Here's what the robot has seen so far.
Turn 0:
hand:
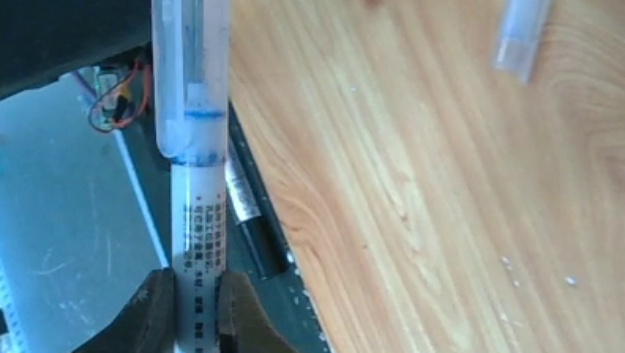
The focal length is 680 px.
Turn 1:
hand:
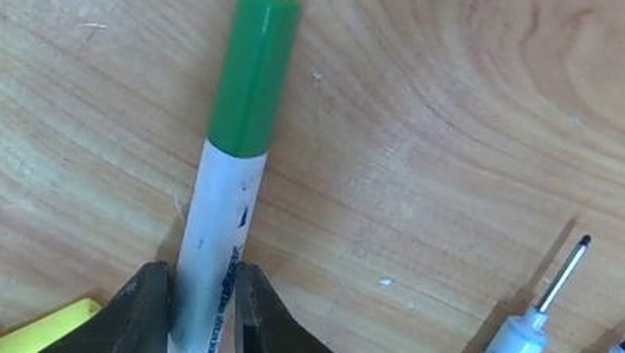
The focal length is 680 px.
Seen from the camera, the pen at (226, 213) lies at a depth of 136 mm.
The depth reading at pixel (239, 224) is 139 mm.
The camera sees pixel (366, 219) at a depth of 148 mm.
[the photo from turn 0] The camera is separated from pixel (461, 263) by 289 mm.
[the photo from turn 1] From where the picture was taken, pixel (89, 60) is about 132 mm away.
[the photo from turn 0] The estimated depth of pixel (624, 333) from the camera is 246 mm.
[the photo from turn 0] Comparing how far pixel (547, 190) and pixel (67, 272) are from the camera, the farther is pixel (67, 272).
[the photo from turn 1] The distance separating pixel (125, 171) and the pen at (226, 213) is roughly 24 mm.
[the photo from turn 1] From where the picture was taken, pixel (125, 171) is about 140 mm away.
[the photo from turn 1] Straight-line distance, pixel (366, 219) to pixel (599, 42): 57 mm.
